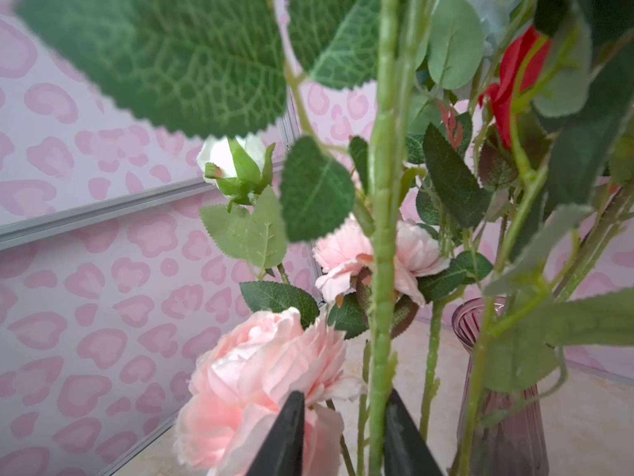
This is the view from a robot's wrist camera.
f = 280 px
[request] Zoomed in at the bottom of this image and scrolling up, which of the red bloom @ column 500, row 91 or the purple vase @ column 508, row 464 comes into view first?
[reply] the purple vase
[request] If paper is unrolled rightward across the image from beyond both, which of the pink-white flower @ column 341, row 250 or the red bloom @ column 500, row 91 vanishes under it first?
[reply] the pink-white flower
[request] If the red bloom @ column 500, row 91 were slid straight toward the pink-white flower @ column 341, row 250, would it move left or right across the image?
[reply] left
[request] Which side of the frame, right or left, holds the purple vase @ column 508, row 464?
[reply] right
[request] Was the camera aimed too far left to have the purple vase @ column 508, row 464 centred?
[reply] yes
